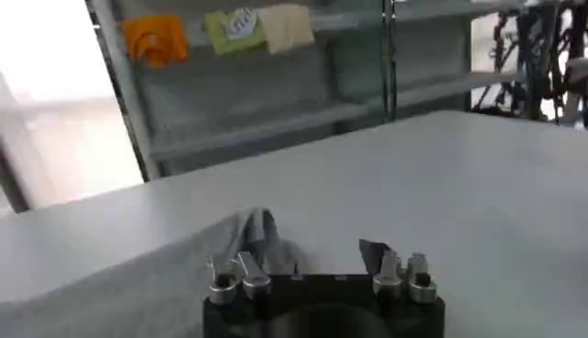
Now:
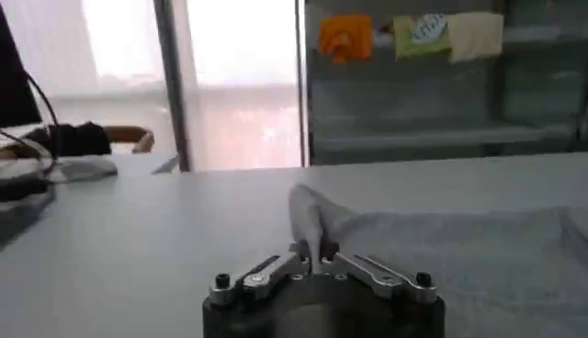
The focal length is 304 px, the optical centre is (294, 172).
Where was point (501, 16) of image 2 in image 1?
[305, 8]
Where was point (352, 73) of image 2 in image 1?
[191, 71]
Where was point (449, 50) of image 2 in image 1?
[266, 42]
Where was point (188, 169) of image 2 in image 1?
[27, 207]
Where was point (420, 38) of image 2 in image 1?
[235, 33]
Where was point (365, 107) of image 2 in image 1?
[213, 105]
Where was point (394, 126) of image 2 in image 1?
[241, 120]
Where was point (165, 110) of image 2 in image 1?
out of view
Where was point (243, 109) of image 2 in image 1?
[82, 125]
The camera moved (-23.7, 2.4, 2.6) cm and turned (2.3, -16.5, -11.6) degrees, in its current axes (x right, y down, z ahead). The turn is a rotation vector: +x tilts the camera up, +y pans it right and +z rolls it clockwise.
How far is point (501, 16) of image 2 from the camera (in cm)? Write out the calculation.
Match in image 1: (305, 8)
Lens distortion: small
Without the rotation = (305, 8) rotated by (-2.3, 16.5, 11.6) degrees = (429, 28)
Shift in x = 429 - 501 = -72 px
Pixels from centre = 429 - 294 = 135 px
Depth = (focal length * move right - pixels from centre * move ahead) / shift = (304 * (-23.7) - 135 * 2.6) / (-72) = (-7204.8 - 351) / (-72) = -7555.8 / (-72) = 104.9 cm
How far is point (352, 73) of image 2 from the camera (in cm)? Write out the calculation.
Match in image 1: (191, 71)
Lens distortion: small
Without the rotation = (191, 71) rotated by (-2.3, 16.5, 11.6) degrees = (302, 79)
Shift in x = 302 - 352 = -50 px
Pixels from centre = 302 - 294 = 8 px
Depth = (focal length * move right - pixels from centre * move ahead) / shift = (304 * (-23.7) - 8 * 2.6) / (-50) = (-7204.8 - 20.8) / (-50) = -7225.6 / (-50) = 144.5 cm
